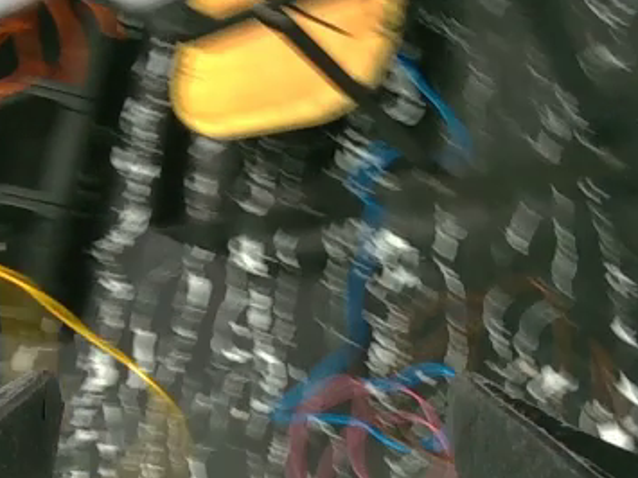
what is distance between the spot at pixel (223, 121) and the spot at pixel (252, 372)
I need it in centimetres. around 20.0cm
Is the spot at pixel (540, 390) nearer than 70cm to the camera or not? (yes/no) yes
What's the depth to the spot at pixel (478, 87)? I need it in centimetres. around 52.0cm
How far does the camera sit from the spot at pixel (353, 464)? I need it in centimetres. around 47.2cm
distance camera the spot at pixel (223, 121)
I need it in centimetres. around 56.4cm
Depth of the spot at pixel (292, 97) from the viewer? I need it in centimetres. around 53.4cm
